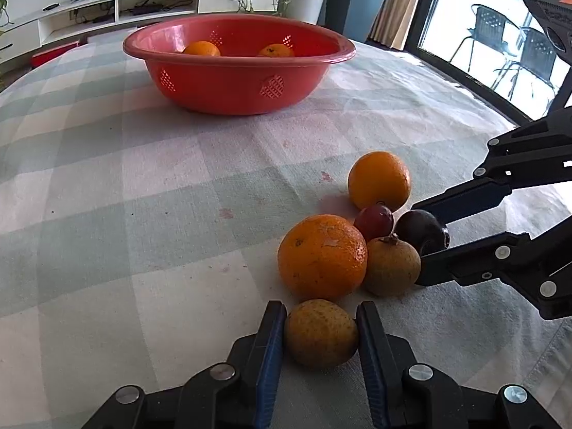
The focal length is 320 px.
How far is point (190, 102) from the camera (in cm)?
20.3
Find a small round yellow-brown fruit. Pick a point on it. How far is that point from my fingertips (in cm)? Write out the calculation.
Where the fingertips would meet: pixel (319, 313), depth ≈ 13.1 cm
Small round yellow-brown fruit: pixel (321, 332), depth ≈ 10.4 cm
Ahead = object depth - fingertip depth = 10.4 - 13.1 = -2.7 cm
Right of the fingertips ≈ 0.1 cm
Down from the fingertips ≈ 0.0 cm
Distance = sqrt(ahead^2 + right^2 + down^2) = sqrt((-2.7)^2 + 0.1^2 + 0.0^2) = 2.7 cm
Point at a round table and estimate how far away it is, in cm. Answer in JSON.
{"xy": [99, 221], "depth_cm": 14.0}
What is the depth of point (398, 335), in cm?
13.4
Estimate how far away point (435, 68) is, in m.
2.209
